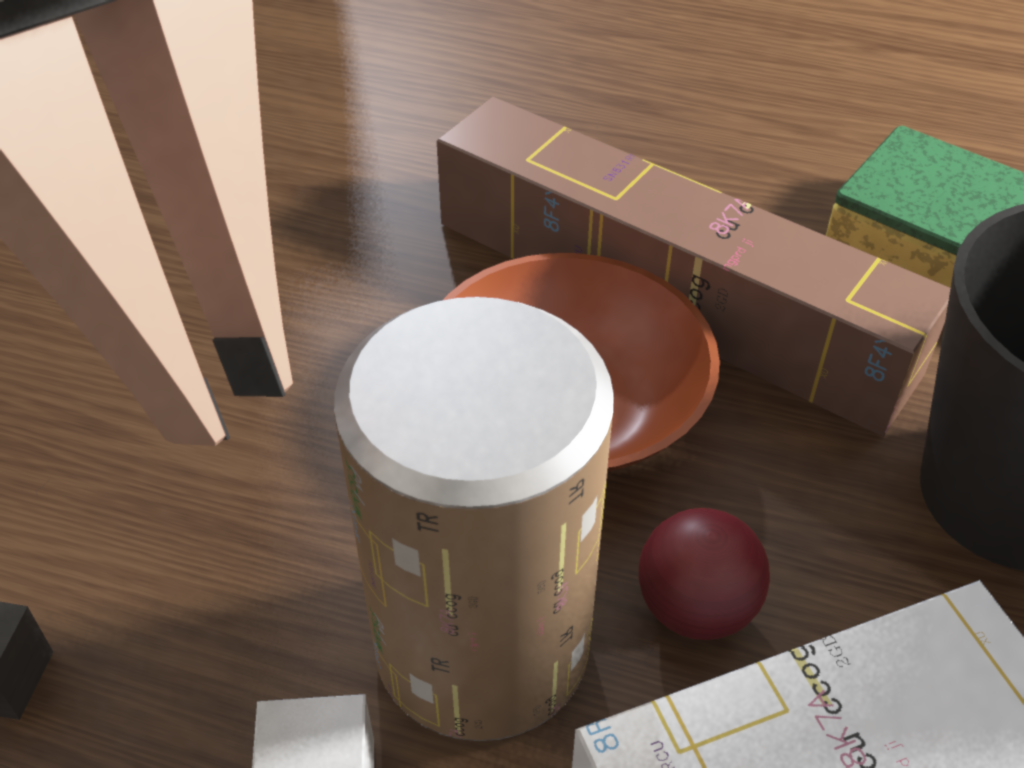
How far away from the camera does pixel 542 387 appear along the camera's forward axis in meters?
0.276

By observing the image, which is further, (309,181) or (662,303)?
(309,181)

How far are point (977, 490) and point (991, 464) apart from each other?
1.6 centimetres

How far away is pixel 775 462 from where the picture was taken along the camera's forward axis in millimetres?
416

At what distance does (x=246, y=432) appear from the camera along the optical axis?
0.425 metres

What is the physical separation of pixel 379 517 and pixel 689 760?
0.094 m

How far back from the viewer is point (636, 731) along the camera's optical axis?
287mm

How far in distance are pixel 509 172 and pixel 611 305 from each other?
6.5cm

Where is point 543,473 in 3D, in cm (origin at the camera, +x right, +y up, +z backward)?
(0.7, -2.0, -26.0)

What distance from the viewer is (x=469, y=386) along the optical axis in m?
0.276

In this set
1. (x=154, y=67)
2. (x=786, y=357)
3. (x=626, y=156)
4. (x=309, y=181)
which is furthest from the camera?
(x=309, y=181)

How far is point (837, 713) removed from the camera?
0.953 ft

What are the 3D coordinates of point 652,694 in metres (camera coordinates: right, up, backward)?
(0.042, -0.094, -0.356)

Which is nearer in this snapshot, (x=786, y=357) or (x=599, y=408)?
(x=599, y=408)

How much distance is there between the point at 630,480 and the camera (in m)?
0.411

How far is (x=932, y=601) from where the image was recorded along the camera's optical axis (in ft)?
1.023

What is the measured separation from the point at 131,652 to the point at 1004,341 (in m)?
0.303
